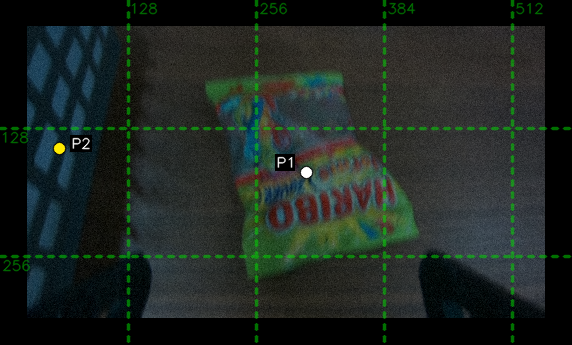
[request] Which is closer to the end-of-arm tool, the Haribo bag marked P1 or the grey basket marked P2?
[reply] closer: the Haribo bag
